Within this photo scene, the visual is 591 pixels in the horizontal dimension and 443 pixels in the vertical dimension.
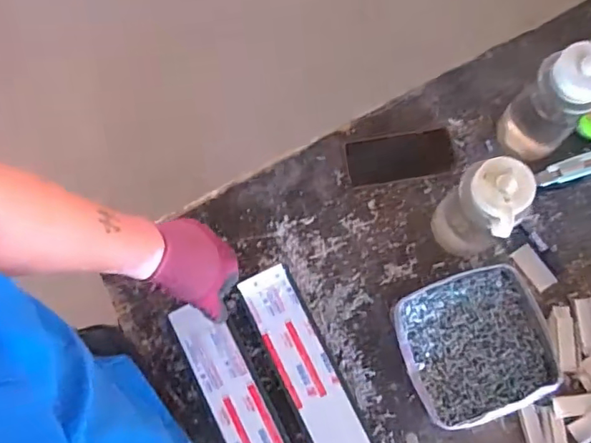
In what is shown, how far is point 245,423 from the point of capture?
2.276ft

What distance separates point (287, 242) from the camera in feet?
2.57

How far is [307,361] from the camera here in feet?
2.35

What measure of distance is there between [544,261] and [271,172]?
1.378 ft

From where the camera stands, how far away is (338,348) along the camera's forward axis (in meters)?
0.73

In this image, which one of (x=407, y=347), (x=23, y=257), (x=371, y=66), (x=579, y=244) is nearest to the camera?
(x=23, y=257)

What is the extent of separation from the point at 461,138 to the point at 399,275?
0.777ft

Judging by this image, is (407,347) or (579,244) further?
(579,244)

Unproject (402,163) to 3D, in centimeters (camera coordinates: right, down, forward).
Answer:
(16.2, -8.8, 80.7)

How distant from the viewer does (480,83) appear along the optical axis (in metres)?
0.84

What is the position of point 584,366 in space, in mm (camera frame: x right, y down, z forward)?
(392, 196, 703)

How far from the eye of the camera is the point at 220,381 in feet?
2.32

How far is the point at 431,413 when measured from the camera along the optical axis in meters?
0.69

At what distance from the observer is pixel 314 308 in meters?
0.75

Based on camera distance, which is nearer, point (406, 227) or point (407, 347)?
point (407, 347)

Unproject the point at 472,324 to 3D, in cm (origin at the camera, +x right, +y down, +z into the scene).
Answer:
(24.5, 14.2, 72.4)

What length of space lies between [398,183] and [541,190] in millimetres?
213

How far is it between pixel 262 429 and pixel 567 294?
1.523 feet

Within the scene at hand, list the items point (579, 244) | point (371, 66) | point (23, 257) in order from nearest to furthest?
point (23, 257), point (579, 244), point (371, 66)

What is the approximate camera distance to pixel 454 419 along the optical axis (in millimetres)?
683

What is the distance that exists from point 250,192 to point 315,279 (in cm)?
16.2

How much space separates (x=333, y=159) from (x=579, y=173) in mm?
368

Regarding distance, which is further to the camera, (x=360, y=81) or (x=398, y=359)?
(x=360, y=81)
